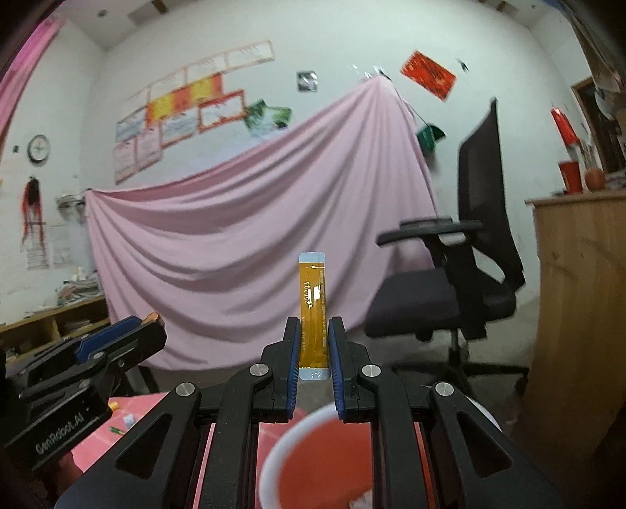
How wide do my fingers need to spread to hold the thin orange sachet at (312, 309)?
1.3 centimetres
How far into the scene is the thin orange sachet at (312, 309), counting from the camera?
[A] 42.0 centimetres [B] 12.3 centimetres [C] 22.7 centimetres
B
